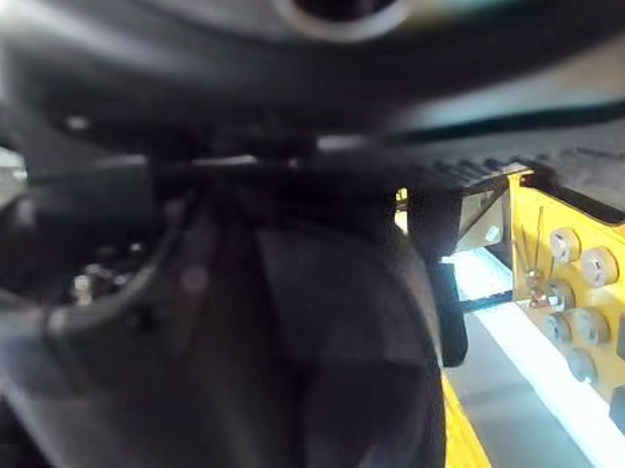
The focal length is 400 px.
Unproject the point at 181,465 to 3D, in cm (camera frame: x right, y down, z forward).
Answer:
(-2.0, 3.6, 6.0)

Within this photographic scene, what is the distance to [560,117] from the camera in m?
0.059

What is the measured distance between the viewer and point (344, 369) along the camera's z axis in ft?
0.257

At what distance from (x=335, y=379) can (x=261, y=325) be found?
0.82 inches

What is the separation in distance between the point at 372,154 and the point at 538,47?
0.024 meters

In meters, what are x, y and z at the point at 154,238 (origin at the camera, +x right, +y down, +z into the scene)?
(-0.022, 0.001, 0.057)

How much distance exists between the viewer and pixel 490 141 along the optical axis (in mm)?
61

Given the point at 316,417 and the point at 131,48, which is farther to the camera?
the point at 316,417

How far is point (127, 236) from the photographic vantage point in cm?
5.9

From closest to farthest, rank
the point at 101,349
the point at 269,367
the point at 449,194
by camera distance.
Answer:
the point at 101,349
the point at 269,367
the point at 449,194

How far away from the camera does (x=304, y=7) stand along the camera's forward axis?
0.163ft

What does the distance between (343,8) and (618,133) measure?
4.5 centimetres

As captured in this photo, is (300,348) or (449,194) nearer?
(300,348)

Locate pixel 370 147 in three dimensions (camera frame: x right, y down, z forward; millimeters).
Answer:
(8, -12, 60)

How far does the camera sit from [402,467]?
0.282 feet

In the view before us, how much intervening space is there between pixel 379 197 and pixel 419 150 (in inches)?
1.02

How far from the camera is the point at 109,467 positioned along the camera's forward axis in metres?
0.058

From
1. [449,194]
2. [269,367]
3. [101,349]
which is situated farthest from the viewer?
[449,194]

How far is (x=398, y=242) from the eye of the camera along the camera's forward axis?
94 millimetres

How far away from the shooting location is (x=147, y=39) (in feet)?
0.166

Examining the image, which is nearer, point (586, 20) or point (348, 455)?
point (586, 20)

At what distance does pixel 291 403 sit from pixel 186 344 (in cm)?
3.1

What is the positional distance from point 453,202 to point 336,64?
95mm
